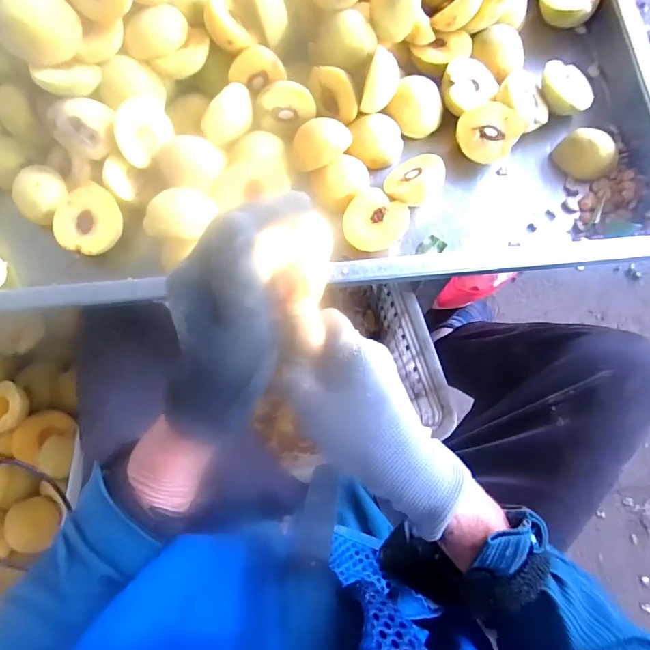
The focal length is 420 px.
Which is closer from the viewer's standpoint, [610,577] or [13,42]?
[13,42]

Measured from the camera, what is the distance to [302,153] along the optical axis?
475mm

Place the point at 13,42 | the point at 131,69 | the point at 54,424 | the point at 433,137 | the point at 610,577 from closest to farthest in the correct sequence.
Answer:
1. the point at 13,42
2. the point at 131,69
3. the point at 433,137
4. the point at 54,424
5. the point at 610,577

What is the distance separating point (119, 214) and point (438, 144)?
1.232 ft

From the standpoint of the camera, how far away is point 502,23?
0.530m

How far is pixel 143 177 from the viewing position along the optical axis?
0.463m

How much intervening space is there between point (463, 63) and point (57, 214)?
0.491m

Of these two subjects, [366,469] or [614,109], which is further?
[614,109]

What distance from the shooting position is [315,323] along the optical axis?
0.851 feet

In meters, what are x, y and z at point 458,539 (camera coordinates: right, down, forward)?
(0.075, 0.121, 0.238)

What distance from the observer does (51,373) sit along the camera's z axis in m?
0.613

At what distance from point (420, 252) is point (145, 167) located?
317 mm

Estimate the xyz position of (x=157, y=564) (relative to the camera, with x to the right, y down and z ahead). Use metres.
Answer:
(-0.095, 0.135, 0.239)

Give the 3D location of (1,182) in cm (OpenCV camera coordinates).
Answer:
(-37.3, -16.4, 48.7)

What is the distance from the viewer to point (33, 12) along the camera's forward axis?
0.398 m

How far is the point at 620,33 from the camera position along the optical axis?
517 millimetres

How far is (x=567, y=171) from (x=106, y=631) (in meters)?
0.612

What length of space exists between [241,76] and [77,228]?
0.816 feet

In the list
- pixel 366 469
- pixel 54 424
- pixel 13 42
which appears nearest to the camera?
pixel 366 469

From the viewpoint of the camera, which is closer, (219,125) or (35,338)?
(219,125)

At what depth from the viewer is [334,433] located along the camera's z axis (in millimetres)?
247

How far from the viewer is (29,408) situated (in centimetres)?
58.4

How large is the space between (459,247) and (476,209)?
64 millimetres
